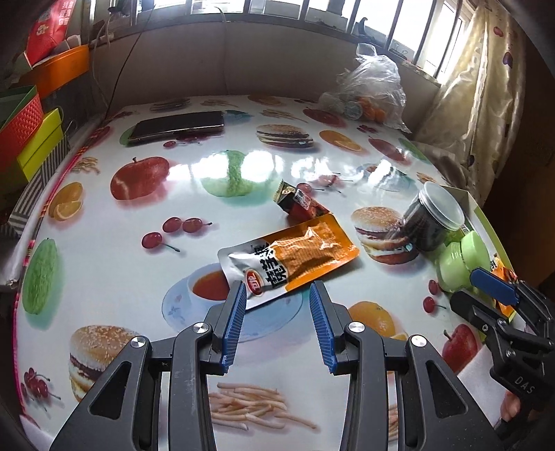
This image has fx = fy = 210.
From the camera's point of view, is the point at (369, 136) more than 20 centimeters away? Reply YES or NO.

YES

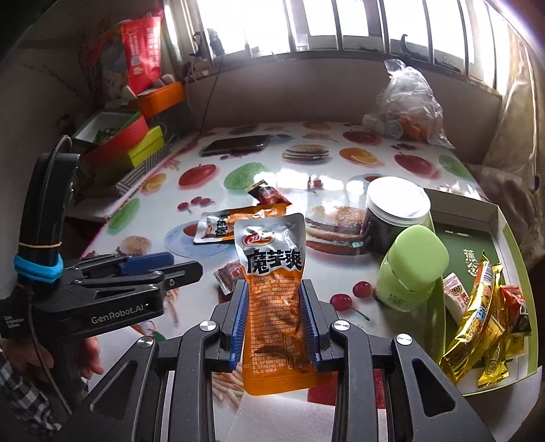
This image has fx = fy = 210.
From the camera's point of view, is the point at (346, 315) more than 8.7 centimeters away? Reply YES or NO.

YES

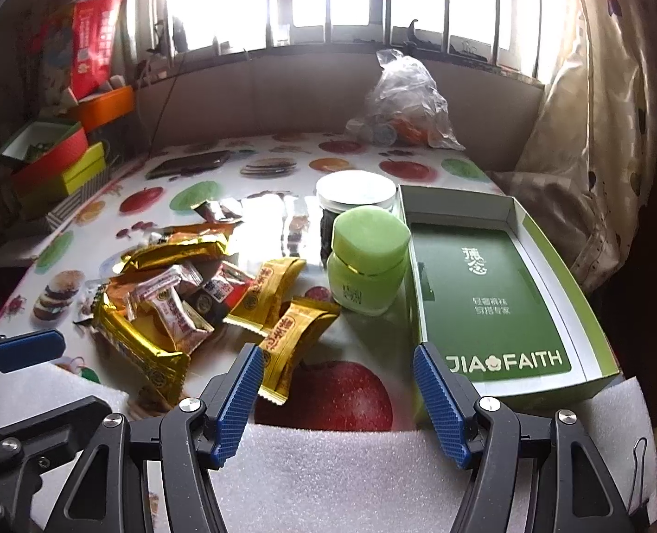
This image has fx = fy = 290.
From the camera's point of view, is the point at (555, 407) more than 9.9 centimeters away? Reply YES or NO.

YES

